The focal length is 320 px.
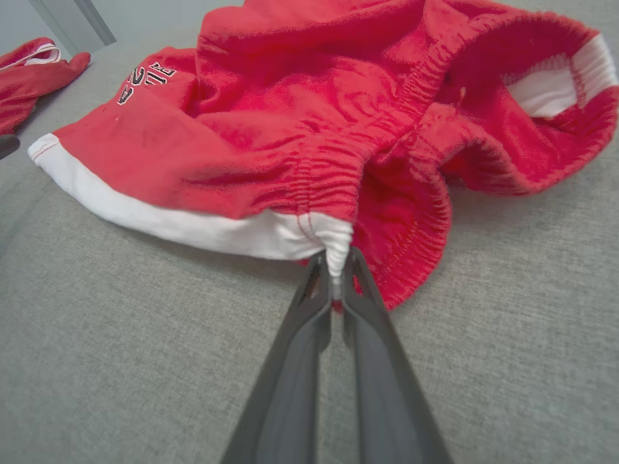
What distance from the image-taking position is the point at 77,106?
0.325 meters

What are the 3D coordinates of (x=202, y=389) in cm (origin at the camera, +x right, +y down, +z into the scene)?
(-4.0, 6.0, 12.2)

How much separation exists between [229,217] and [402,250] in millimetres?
67

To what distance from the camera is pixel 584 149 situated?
0.111 metres

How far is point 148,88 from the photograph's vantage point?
215 millimetres

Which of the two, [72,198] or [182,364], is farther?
[72,198]

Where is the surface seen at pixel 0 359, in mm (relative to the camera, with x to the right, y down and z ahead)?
(-165, 68, 170)

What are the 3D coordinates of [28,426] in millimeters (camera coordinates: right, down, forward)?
(-127, 88, 142)

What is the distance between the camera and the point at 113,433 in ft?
0.413

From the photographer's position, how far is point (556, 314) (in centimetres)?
9.7

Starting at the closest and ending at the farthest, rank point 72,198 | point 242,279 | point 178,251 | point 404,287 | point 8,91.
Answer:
point 404,287
point 242,279
point 178,251
point 72,198
point 8,91

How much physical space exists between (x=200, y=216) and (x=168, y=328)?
51 mm

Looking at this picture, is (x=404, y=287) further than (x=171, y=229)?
No

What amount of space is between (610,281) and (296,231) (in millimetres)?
105

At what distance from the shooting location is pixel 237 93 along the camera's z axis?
20.6cm

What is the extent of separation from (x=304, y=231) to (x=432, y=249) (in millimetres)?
46

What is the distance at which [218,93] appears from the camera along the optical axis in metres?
0.204

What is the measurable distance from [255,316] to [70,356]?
0.098 meters

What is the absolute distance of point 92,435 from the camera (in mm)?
129

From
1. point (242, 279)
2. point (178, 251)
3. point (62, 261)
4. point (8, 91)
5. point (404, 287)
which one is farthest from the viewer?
point (8, 91)

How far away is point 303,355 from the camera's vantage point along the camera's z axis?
67 millimetres

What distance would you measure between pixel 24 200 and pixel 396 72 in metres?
0.283
